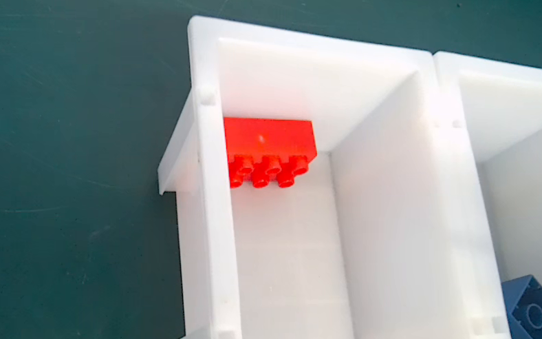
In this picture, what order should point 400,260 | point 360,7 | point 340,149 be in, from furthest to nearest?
point 360,7, point 340,149, point 400,260

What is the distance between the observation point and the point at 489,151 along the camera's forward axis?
0.33 metres

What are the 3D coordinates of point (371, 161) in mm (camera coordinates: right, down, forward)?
(51, -1, 262)

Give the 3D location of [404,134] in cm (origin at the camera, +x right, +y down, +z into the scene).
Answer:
(6.2, -1.3, 24.3)

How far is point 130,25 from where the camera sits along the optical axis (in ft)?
0.91

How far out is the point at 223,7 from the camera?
311mm

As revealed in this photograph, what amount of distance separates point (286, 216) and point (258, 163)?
0.04m

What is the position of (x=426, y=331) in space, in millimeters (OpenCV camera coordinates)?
(70, 71, 215)

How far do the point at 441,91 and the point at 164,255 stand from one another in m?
0.15

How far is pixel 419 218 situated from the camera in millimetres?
228

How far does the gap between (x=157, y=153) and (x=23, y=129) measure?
0.07 m

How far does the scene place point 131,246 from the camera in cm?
22.8

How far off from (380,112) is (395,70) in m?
0.03

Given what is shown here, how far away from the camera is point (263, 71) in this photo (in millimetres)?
223

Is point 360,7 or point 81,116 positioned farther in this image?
point 360,7

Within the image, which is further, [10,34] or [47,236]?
[10,34]

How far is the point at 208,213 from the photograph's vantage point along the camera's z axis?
0.17m

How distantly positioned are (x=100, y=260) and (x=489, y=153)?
0.26 meters

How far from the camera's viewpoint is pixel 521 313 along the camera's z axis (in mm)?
266

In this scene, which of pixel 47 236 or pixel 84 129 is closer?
pixel 47 236

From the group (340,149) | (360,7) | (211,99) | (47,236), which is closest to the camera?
(211,99)

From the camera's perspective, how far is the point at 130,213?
23.4 cm

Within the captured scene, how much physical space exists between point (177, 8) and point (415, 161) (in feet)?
0.54
